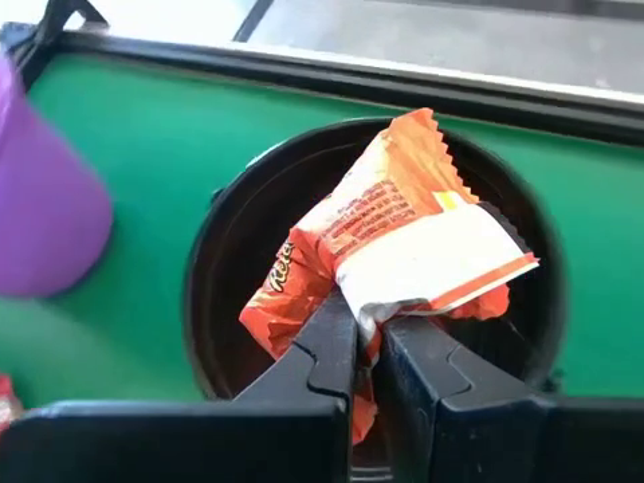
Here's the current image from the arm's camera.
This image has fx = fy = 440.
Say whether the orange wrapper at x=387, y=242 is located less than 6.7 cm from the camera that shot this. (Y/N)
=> N
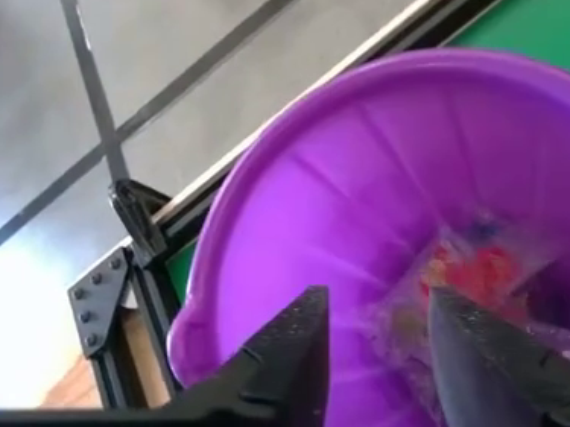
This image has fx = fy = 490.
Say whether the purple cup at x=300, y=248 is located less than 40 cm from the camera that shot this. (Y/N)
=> Y
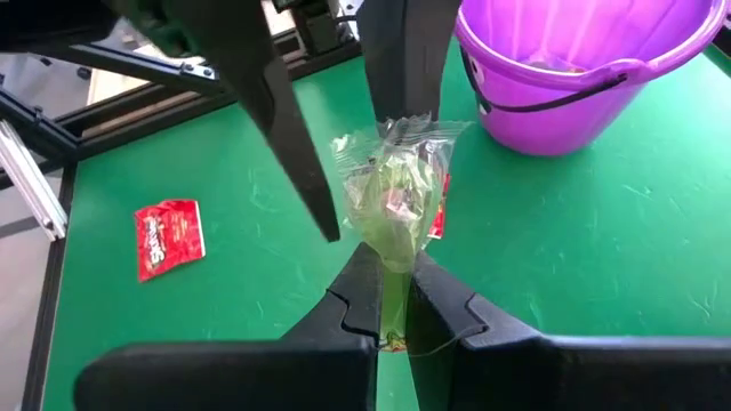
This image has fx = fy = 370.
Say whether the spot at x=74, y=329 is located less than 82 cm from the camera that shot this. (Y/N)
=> Y
